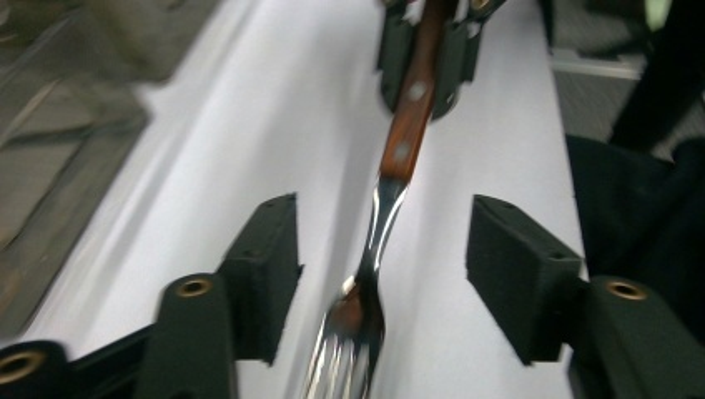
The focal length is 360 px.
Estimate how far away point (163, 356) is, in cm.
5.1
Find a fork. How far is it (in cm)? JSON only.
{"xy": [351, 333], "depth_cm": 13.0}
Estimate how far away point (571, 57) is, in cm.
113.5
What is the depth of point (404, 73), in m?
0.155
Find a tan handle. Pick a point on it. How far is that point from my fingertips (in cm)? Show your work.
Where the fingertips would meet: pixel (383, 223), depth ~ 11.4 cm
Tan handle: pixel (414, 105), depth ~ 14.8 cm
Forward = object depth - fingertip depth = 14.8 - 11.4 = 3.4 cm
Right of the fingertips ~ 1.6 cm
Down from the fingertips ~ -4.6 cm
Straight-line distance = sqrt(forward**2 + right**2 + down**2) = sqrt(3.4**2 + 1.6**2 + (-4.6)**2) = 5.9 cm
